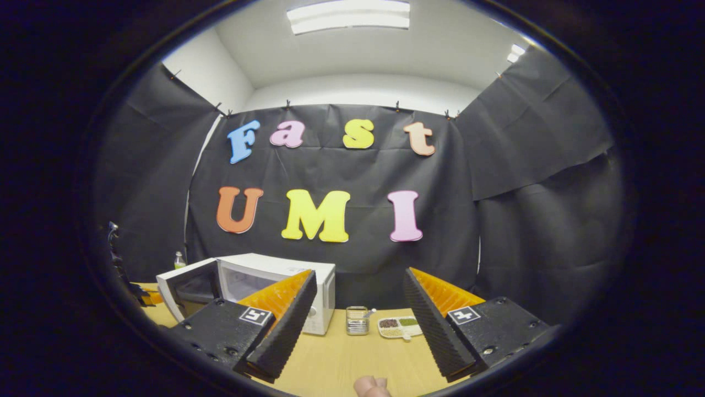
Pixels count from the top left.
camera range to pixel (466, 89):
1.362 m
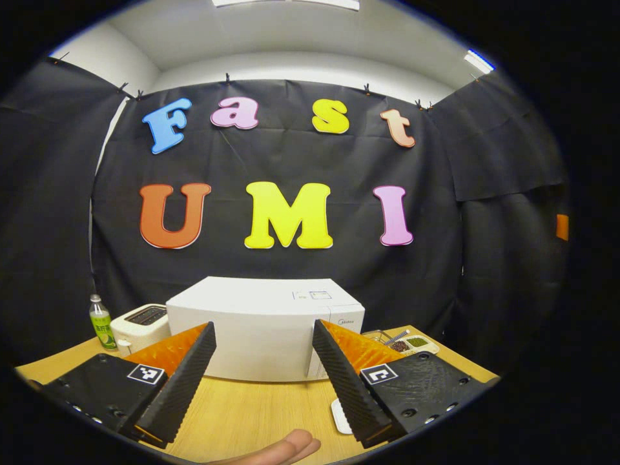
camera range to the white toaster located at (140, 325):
0.292 m
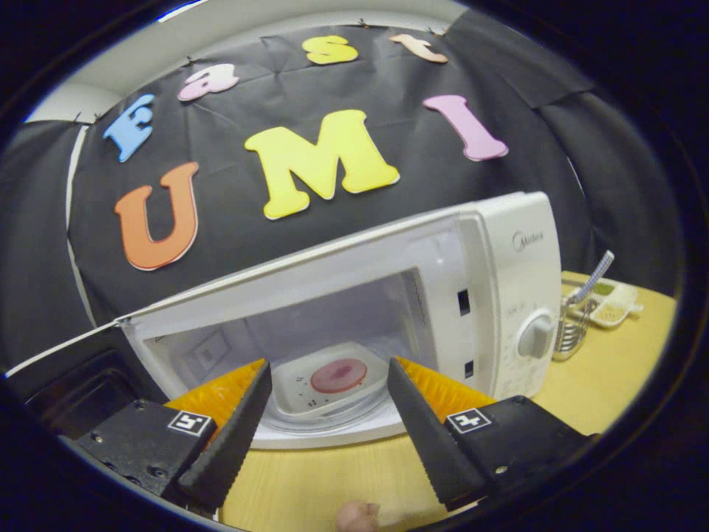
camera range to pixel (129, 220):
0.435 m
